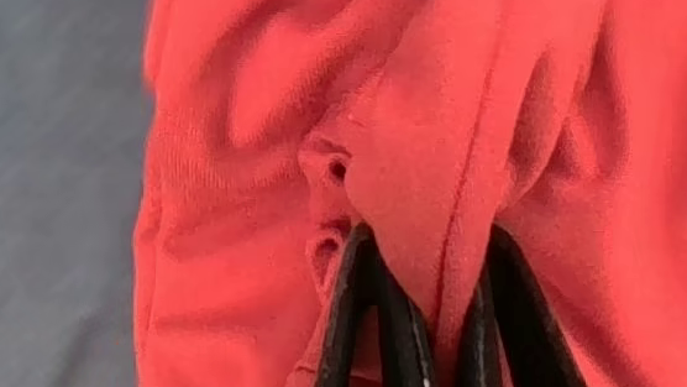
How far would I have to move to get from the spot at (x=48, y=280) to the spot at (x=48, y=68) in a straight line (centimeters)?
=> approximately 3.9 cm
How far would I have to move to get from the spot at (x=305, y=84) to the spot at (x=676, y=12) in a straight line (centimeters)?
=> approximately 6.0 cm
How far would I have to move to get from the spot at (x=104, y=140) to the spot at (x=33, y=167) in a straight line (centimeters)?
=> approximately 1.4 cm
